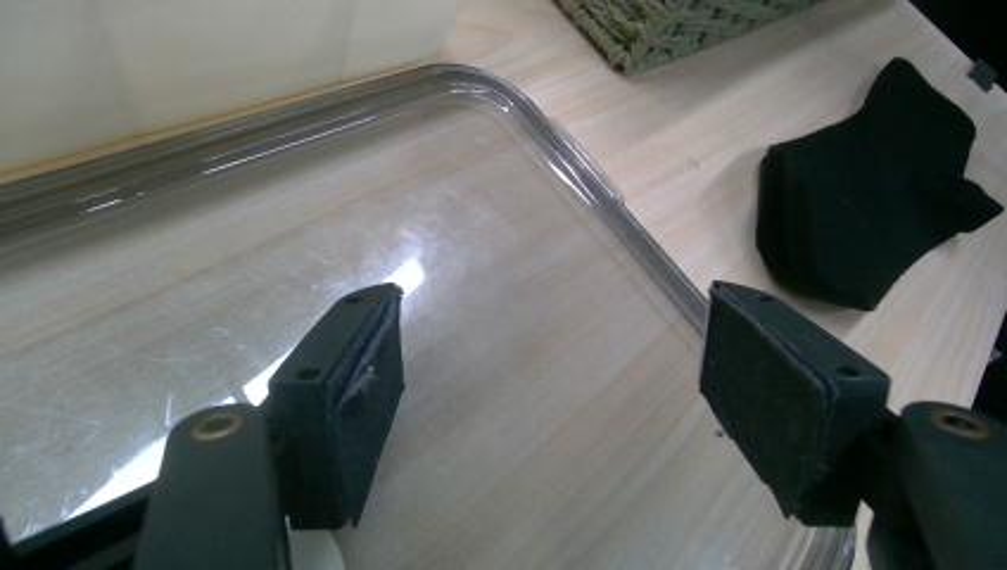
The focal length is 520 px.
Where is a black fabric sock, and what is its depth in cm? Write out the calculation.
Position in the image: (868, 195)
Endpoints: (821, 130), (916, 258)
Size in pixels = √((916 - 821)² + (258 - 130)²) = 159 px
Actual size ≈ 7.7 cm
Depth = focal length · actual size / size in pixels = 520 · 7.7 / 159 = 25.2 cm
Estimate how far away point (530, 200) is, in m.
0.173
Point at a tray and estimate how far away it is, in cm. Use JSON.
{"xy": [191, 243], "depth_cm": 12.6}
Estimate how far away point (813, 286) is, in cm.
18.9
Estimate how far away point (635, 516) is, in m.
0.138
